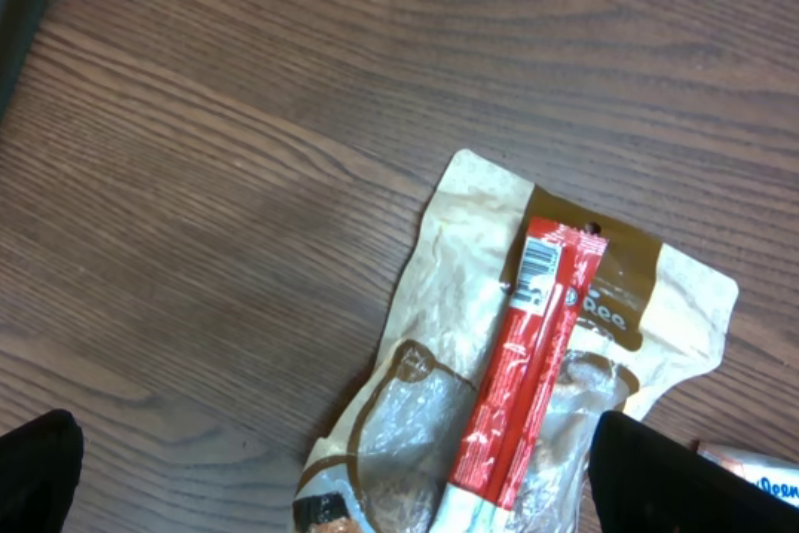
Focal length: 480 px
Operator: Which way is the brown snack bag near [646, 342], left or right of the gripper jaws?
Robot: The answer is right.
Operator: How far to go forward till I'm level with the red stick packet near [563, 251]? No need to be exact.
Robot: It's 13 cm.
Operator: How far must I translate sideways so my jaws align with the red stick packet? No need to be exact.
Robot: Just about 10 cm to the right.
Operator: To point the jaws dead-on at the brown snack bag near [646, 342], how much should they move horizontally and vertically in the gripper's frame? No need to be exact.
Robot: The gripper should go 15 cm to the right and 6 cm down.
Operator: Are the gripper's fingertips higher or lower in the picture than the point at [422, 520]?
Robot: In the picture, the gripper's fingertips appear higher than the point at [422, 520].
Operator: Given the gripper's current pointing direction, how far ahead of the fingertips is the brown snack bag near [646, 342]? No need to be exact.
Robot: About 12 cm, forward only.
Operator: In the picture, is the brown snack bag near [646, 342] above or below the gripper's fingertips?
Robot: The brown snack bag near [646, 342] appears above the gripper's fingertips in the picture.
